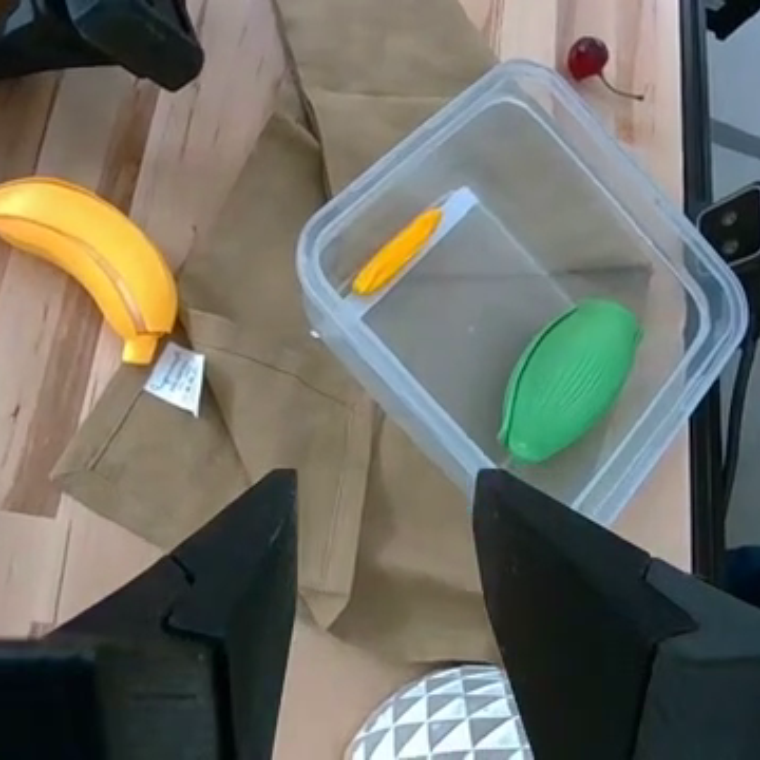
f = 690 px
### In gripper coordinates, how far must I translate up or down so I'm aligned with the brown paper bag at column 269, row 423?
down: 60 mm

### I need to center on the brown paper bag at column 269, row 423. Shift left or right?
left

